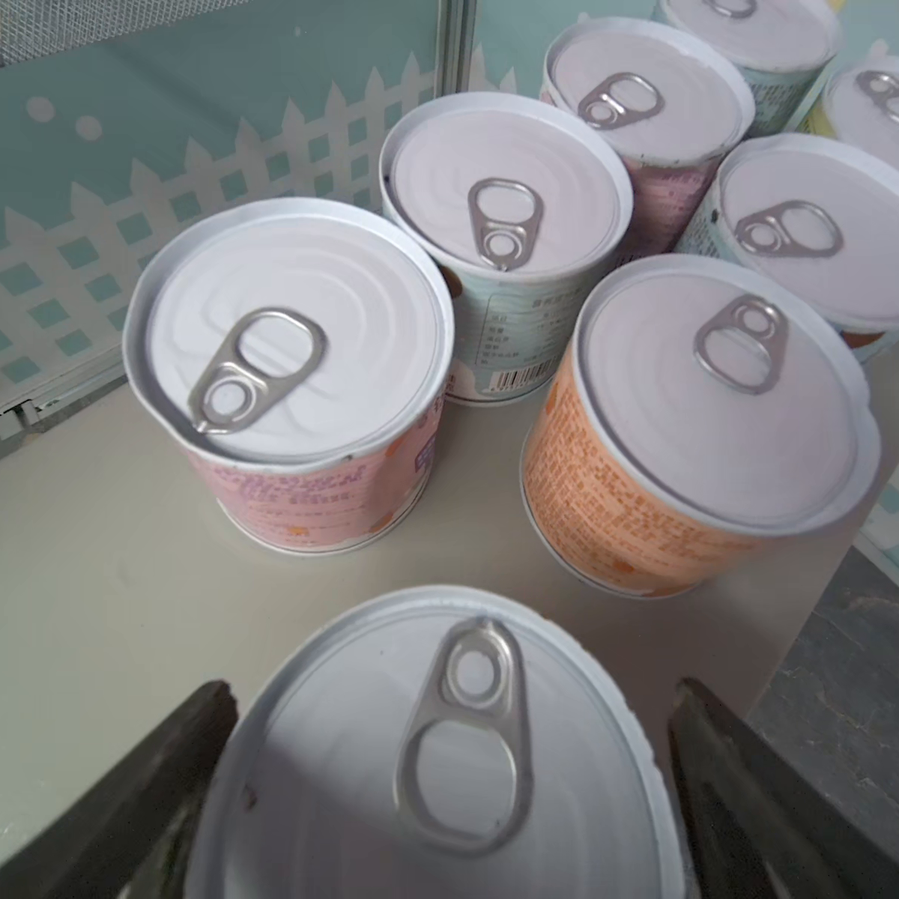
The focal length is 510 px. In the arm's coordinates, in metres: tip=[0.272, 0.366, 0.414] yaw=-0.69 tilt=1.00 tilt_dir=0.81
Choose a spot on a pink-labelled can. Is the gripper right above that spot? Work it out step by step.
Pink-labelled can: at (291, 313)
Spot straight below the gripper: (446, 717)
Offset right in the image ≈ -0.038 m
Offset up in the image ≈ 0.079 m
Image right, in the arm's axes = (cos(yaw), sin(yaw)) = (cos(-0.69), sin(-0.69)) = (0.771, -0.637)
Image up, in the arm's axes = (-sin(yaw), cos(yaw)) = (0.637, 0.771)
Move = offset right · image right + offset up · image up = -0.038 · (0.771, -0.637) + 0.079 · (0.637, 0.771) = (0.021, 0.085) m
Target = tip + move = (0.272, 0.366) + (0.021, 0.085) = (0.293, 0.451) m
Length of the move = √(0.021² + 0.085²) = 0.088 m
Lined up (within 0.02 m)? 0.088 ≥ 0.02, so no
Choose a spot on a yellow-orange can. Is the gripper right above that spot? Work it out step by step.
Yellow-orange can: at (700, 447)
Spot straight below the gripper: (446, 717)
Offset right in the image ≈ 0.057 m
Offset up in the image ≈ 0.050 m
Image right, in the arm's axes = (cos(yaw), sin(yaw)) = (cos(-0.69), sin(-0.69)) = (0.771, -0.637)
Image up, in the arm's axes = (-sin(yaw), cos(yaw)) = (0.637, 0.771)
Move = offset right · image right + offset up · image up = 0.057 · (0.771, -0.637) + 0.050 · (0.637, 0.771) = (0.076, 0.002) m
Target = tip + move = (0.272, 0.366) + (0.076, 0.002) = (0.348, 0.368) m
Length of the move = √(0.076² + 0.002²) = 0.076 m
Lined up (within 0.02 m)? 0.076 ≥ 0.02, so no
